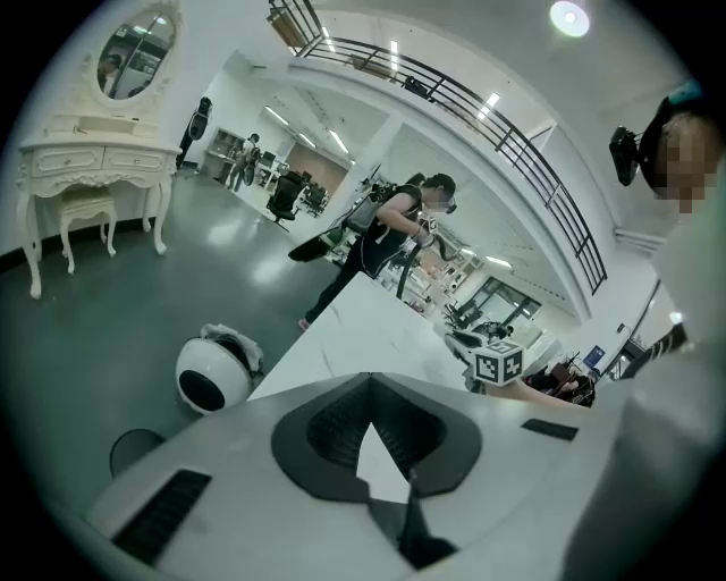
At what distance from the camera does the person at (390, 233) appear?
(1) 96.9cm
(2) 61.7cm
(3) 39.3cm
(4) 25.0cm
(1) 96.9cm
Camera-to-point at (348, 287) range?
(1) 53.7cm
(2) 98.4cm
(3) 16.0cm
(4) 29.3cm
(1) 53.7cm
In terms of distance to the camera, which is greater: the point at (413, 224) or the point at (312, 369)?
(1) the point at (312, 369)
(2) the point at (413, 224)
(2) the point at (413, 224)
Is the point at (305, 268) or is the point at (441, 353) the farther one from the camera?
(1) the point at (441, 353)
(2) the point at (305, 268)
(2) the point at (305, 268)
At what distance from the camera does the point at (404, 351) appear?
(1) 17.9cm
(2) 11.5cm
(3) 27.7cm
(4) 43.1cm
(4) 43.1cm
Let me know the depth of the point at (278, 260).
(1) 182.9cm
(2) 95.3cm
(1) 182.9cm
